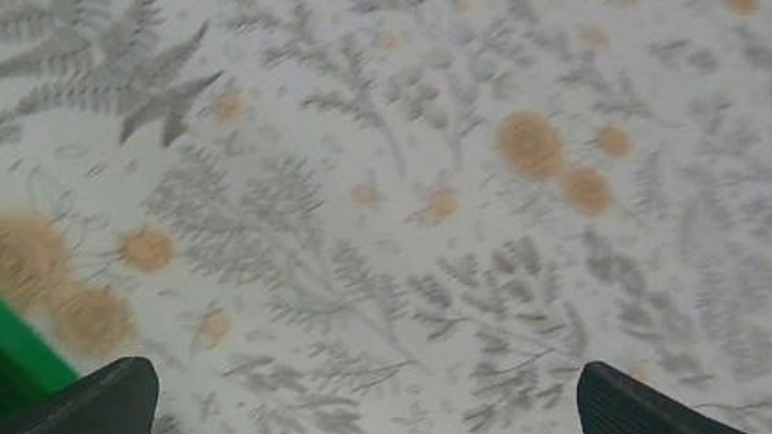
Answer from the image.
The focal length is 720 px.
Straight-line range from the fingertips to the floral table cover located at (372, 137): 24 cm.
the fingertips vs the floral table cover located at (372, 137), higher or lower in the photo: Lower.
